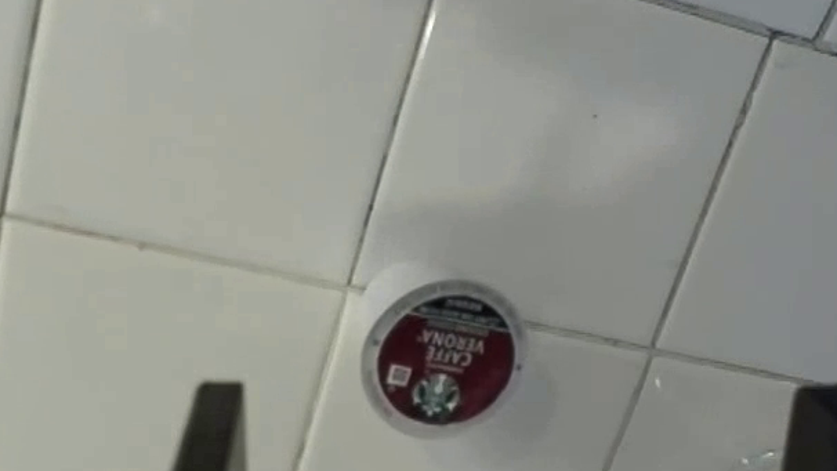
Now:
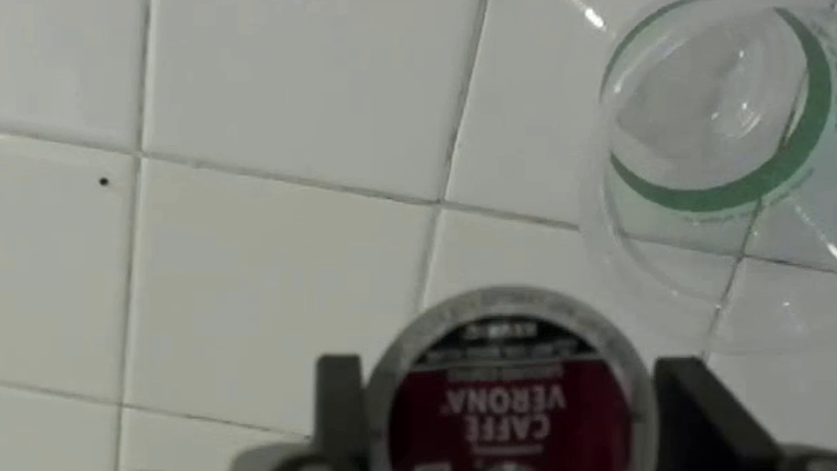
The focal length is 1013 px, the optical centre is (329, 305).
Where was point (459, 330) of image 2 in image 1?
moved
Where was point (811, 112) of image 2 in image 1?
out of view
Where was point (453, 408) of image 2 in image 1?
moved
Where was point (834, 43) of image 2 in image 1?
out of view
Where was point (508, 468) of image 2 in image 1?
moved
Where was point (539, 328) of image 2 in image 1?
moved
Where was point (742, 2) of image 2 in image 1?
hidden
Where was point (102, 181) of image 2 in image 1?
out of view
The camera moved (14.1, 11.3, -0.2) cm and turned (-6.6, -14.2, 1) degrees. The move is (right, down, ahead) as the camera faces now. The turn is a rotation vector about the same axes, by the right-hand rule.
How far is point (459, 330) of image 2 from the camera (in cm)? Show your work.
Match in image 1: it moved, so can't triangulate
Depth by eye ≈ 17.1 cm
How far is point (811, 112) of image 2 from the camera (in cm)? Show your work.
Match in image 1: out of view, so can't triangulate
Depth by eye ≈ 31.2 cm
